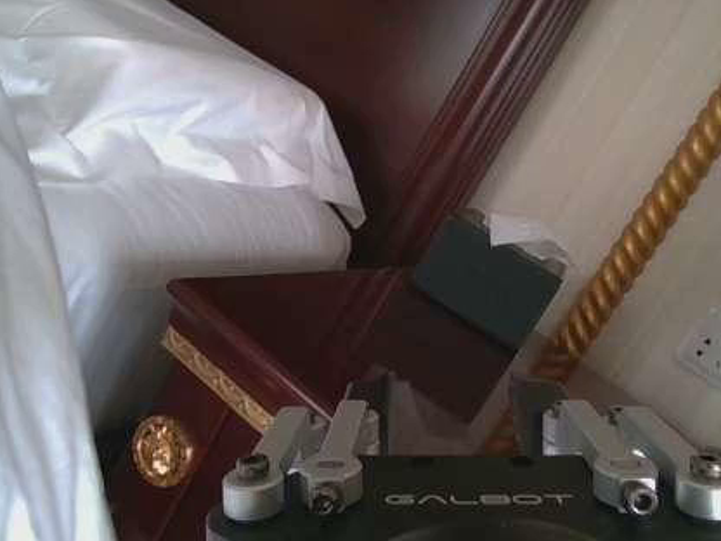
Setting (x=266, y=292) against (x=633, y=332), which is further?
(x=633, y=332)

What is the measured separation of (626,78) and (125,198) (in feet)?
1.986

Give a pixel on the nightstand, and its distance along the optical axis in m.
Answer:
(342,333), 0.485 m

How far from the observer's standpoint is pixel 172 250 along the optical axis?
0.536 metres

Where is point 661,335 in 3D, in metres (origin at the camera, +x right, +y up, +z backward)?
(0.359, -0.078, -0.785)

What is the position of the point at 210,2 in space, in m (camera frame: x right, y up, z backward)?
(-0.229, 0.412, -1.046)

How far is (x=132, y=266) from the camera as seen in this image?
501mm

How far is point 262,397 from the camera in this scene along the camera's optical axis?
1.335 ft

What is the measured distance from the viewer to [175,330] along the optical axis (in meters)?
0.442

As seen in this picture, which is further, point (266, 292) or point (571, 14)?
point (571, 14)

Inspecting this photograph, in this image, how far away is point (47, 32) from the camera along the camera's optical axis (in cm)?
56.1

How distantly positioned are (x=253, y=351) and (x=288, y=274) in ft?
0.398

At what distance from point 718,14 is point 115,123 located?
67.4 centimetres

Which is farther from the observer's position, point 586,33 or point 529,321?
point 586,33

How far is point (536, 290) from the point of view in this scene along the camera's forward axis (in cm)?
58.5

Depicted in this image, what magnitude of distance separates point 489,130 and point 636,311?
0.943 ft

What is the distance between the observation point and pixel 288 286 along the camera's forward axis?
50.6cm

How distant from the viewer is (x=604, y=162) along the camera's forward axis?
826mm
